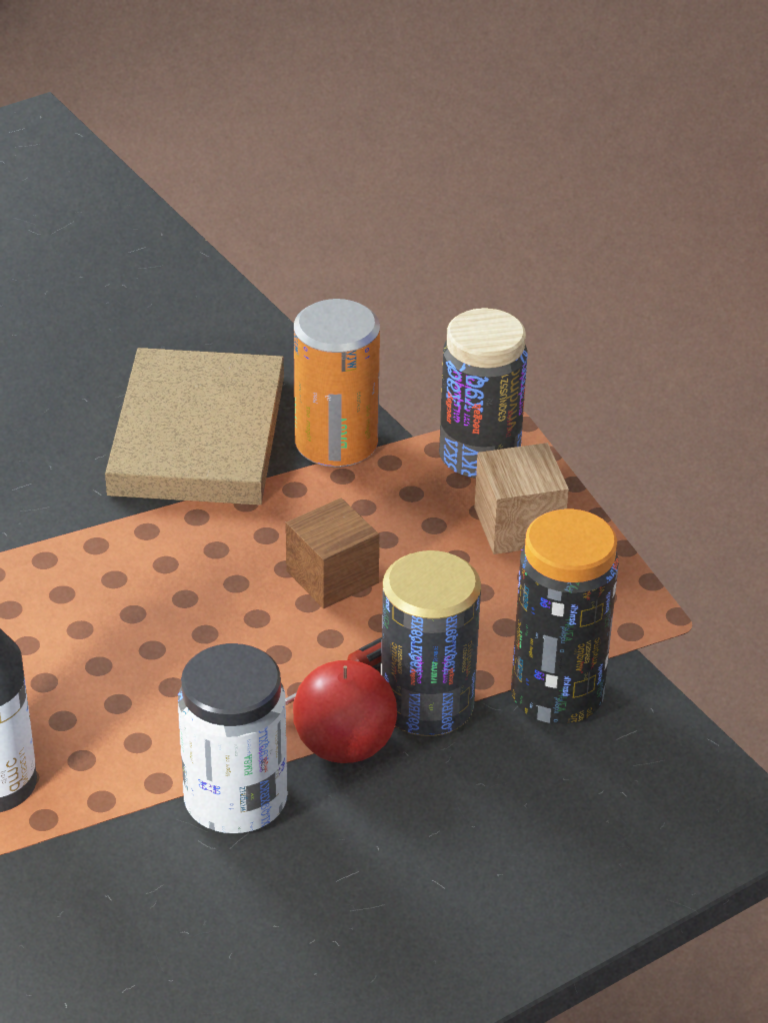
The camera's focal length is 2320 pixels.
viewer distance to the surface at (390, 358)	3.24 m
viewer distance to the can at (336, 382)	1.77 m
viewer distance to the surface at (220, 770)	1.50 m
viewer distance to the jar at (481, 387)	1.76 m
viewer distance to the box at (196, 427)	1.83 m
